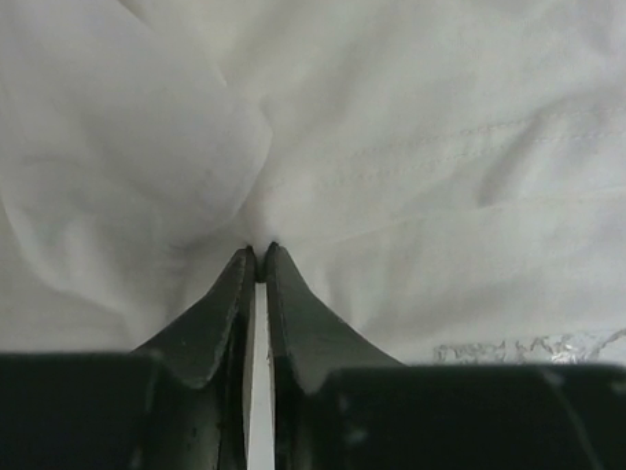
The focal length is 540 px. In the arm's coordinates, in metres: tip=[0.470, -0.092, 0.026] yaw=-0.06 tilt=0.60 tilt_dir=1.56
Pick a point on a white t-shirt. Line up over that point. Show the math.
White t-shirt: pixel (368, 68)
Where the gripper would land: (261, 247)
Offset right in the picture ≈ 0.028 m
Offset up in the picture ≈ 0.052 m
Picture right, in the arm's axes = (cos(yaw), sin(yaw)) = (cos(-0.06), sin(-0.06)) = (0.998, -0.060)
Picture up, in the arm's axes = (-sin(yaw), cos(yaw)) = (0.060, 0.998)
Move = offset right × picture right + offset up × picture up = 0.028 × (0.998, -0.060) + 0.052 × (0.060, 0.998) = (0.031, 0.050) m
Goal = tip + move = (0.470, -0.092) + (0.031, 0.050) = (0.501, -0.042) m
Length of the move = √(0.031² + 0.050²) = 0.059 m
Lined up to begin with (within 0.02 m)? 0.059 ≥ 0.02, so no
